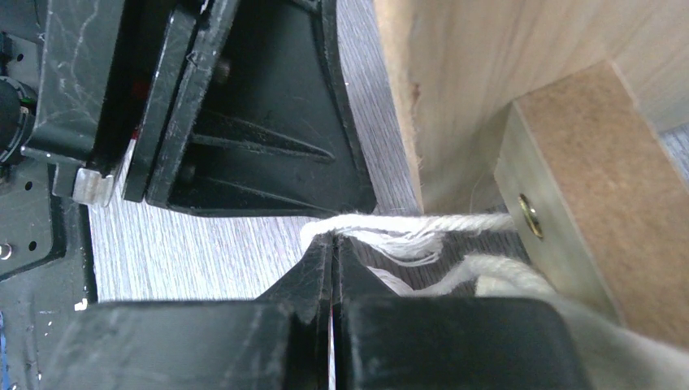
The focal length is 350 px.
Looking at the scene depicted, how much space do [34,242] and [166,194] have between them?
0.631ft

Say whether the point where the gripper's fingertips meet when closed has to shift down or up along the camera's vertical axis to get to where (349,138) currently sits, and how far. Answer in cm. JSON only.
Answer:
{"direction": "up", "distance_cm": 3.8}

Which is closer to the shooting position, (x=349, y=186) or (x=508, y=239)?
(x=349, y=186)

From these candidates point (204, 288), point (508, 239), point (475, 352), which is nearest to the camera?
point (475, 352)

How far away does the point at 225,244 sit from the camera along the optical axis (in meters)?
0.190

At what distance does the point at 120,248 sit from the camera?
207 mm

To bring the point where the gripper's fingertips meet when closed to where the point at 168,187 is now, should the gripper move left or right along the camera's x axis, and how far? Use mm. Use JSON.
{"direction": "left", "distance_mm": 41}

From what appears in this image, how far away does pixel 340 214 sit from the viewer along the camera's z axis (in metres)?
0.133

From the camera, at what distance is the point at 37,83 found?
24.0 cm

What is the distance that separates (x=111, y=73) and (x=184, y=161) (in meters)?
0.033

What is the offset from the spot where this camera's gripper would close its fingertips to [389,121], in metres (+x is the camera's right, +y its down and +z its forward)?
(0.028, -0.058, 0.030)

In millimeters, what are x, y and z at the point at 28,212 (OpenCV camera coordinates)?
(-196, 8, 219)

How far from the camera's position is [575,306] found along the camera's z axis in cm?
5.0

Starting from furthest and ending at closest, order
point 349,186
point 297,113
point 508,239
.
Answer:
1. point 508,239
2. point 349,186
3. point 297,113

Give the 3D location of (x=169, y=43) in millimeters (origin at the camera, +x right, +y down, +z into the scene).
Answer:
(-35, -32, 71)

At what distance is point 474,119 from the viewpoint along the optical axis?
50 millimetres

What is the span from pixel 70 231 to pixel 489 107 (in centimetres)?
25.5

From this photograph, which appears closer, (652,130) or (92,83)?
(652,130)

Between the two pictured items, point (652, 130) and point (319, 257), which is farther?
point (319, 257)

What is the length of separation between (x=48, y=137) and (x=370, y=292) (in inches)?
2.94

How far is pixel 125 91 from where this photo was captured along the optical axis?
79 millimetres

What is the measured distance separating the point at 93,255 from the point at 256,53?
192mm

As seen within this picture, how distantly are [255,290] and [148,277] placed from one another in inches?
2.67

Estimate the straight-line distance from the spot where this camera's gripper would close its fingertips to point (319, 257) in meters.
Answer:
0.036

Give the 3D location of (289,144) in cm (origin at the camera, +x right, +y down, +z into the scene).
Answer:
(-1.5, -1.7, 10.6)

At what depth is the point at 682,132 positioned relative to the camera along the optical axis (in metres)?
0.146

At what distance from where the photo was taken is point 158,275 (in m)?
0.197
